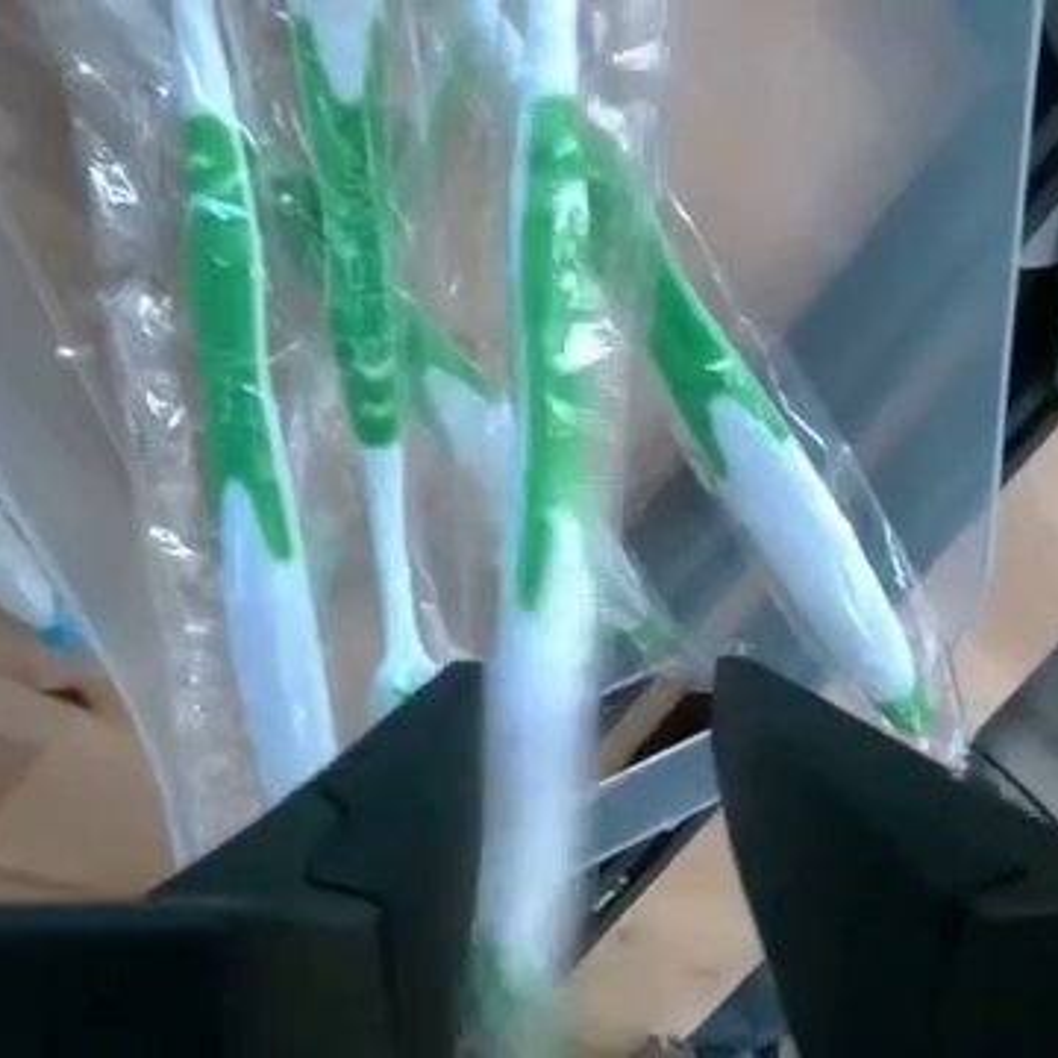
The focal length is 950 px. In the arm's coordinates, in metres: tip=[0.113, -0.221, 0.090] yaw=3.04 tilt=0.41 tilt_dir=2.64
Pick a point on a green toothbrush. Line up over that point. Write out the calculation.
Green toothbrush: pixel (551, 442)
Where the gripper would land: (491, 527)
Error right in the picture ≈ 0.002 m
Error up in the picture ≈ 0.021 m
Picture right, in the arm's axes = (cos(yaw), sin(yaw)) = (cos(3.04), sin(3.04)) = (-0.995, 0.101)
Picture up, in the arm's axes = (-sin(yaw), cos(yaw)) = (-0.101, -0.995)
Move = error right × picture right + error up × picture up = 0.002 × (-0.995, 0.101) + 0.021 × (-0.101, -0.995) = (-0.004, -0.021) m
New position = tip + move = (0.113, -0.221) + (-0.004, -0.021) = (0.109, -0.242) m
Distance to move = √((-0.004)² + (-0.021)²) = 0.021 m
Lined up already (within 0.02 m)? 0.021 ≥ 0.02, so no
